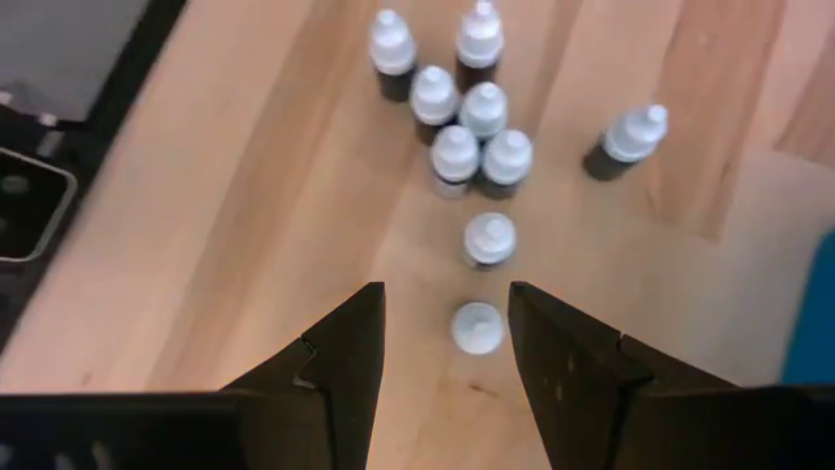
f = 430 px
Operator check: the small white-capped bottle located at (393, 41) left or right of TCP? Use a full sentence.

With the gripper as reference, the small white-capped bottle located at (393, 41) sits to the left.

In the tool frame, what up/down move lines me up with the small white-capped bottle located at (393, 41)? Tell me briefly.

Go 6.8 centimetres up.

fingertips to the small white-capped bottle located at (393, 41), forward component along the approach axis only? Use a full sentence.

Along the tool axis, the small white-capped bottle located at (393, 41) sits beyond the tool tip by 7.9 centimetres.

